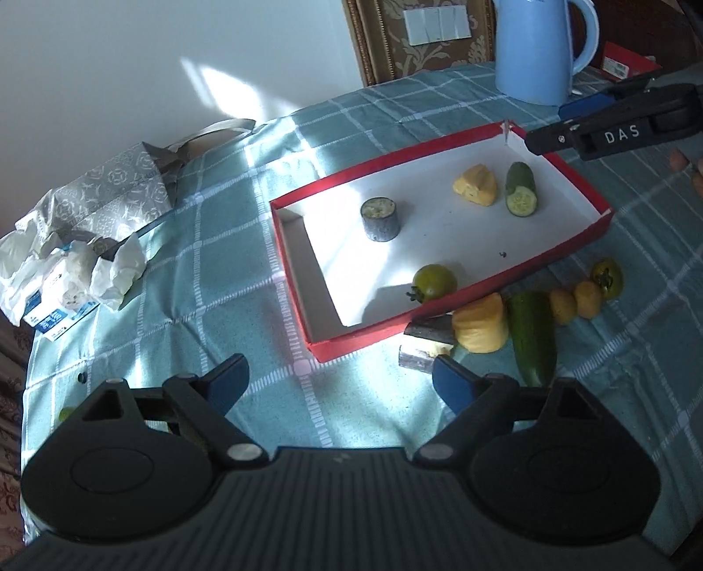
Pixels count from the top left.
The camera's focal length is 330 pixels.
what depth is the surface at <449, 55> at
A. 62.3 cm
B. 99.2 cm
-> A. 62.3 cm
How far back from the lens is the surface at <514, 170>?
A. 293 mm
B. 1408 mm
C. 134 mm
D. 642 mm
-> A. 293 mm
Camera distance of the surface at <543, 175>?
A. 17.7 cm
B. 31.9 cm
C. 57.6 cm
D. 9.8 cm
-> B. 31.9 cm
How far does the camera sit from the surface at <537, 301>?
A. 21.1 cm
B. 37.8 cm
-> A. 21.1 cm
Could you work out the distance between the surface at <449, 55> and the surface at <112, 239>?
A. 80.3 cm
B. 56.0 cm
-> A. 80.3 cm
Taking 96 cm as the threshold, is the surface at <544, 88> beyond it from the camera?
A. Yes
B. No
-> B. No
